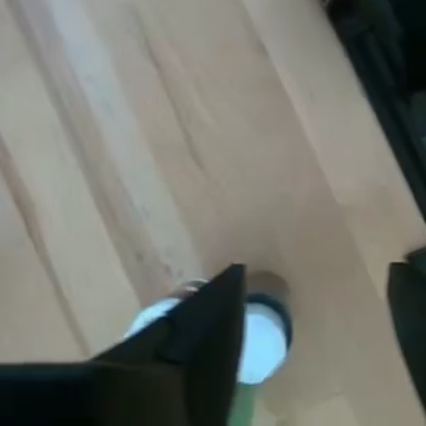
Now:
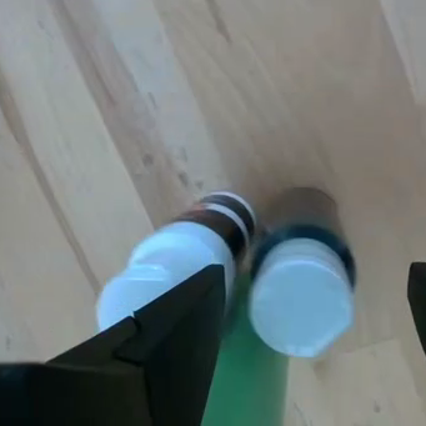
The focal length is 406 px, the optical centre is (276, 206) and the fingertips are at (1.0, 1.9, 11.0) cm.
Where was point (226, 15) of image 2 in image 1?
[200, 149]
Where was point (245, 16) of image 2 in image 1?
[213, 149]
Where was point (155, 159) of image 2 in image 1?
[145, 256]
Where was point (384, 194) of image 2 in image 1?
[321, 273]
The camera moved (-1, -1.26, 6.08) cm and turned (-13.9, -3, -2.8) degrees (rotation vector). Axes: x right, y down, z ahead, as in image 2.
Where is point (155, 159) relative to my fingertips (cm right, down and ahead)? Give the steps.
Match in image 1: (145, 256)
Lens distortion: small
With the camera's turn undone = (145, 256) rotated by (13.9, 3, 2.8) degrees = (168, 151)
Shift in x = 168 - 155 = 13 px
Pixels from centre = 168 - 276 = -108 px
Depth = (focal length * move right - pixels from centre * move ahead) / shift = (406 * (-1) - (-108) * 6.08) / 13 = (-406 - (-656.64)) / 13 = 250.64 / 13 = 19.3 cm
Right of the camera = (x - centre x) * depth / focal length = (155 - 276) * 19.3 / 406 = -5.8 cm
Down from the camera = (y - centre y) * depth / focal length = (159 - 206) * 19.3 / 406 = -2.2 cm
From the fingertips = (right, down, depth) - fingertips = (-5.8, -2.2, 19.3) - (1.0, 1.9, 11.0) = (-6.8, -4.1, 8.3) cm
Is that point where the fingertips would close? no
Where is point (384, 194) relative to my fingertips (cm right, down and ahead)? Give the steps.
Match in image 1: (321, 273)
Lens distortion: small
With the camera's turn undone = (321, 273) rotated by (13.9, 3, 2.8) degrees = (341, 177)
Shift in x = 341 - 384 = -43 px
Pixels from centre = 341 - 276 = 65 px
Depth = (focal length * move right - pixels from centre * move ahead) / shift = (406 * (-1) - 65 * 6.08) / (-43) = (-406 - 395.2) / (-43) = -801.2 / (-43) = 18.6 cm
Right of the camera = (x - centre x) * depth / focal length = (384 - 276) * 18.6 / 406 = 4.9 cm
Down from the camera = (y - centre y) * depth / focal length = (194 - 206) * 18.6 / 406 = -0.5 cm
From the fingertips = (right, down, depth) - fingertips = (4.9, -0.5, 18.6) - (1.0, 1.9, 11.0) = (3.9, -2.4, 7.6) cm
Is that point where the fingertips would close? no
